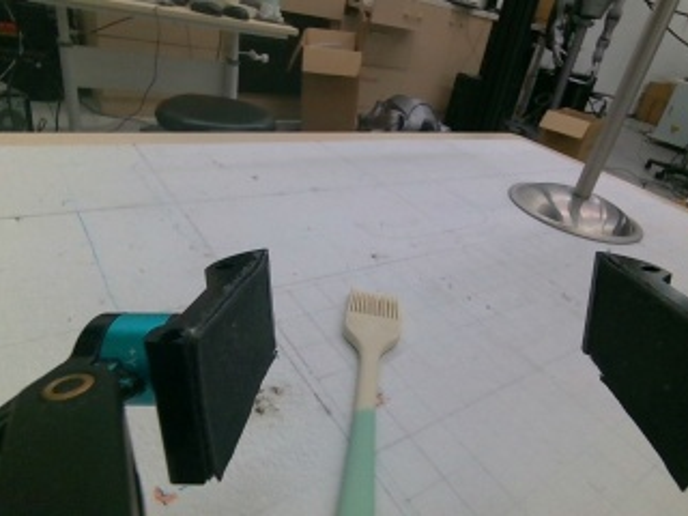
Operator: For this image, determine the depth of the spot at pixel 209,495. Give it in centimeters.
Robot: Its depth is about 17.4 centimetres.
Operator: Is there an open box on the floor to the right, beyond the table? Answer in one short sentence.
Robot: Yes, there is an open box on the floor to the right.
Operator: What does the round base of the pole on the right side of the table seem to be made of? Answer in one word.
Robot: Metal
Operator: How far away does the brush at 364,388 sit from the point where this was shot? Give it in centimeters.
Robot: About 22.8 centimetres.
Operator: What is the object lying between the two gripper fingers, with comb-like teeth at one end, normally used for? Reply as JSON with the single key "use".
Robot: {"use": "brushing or spreading something onto a surface"}
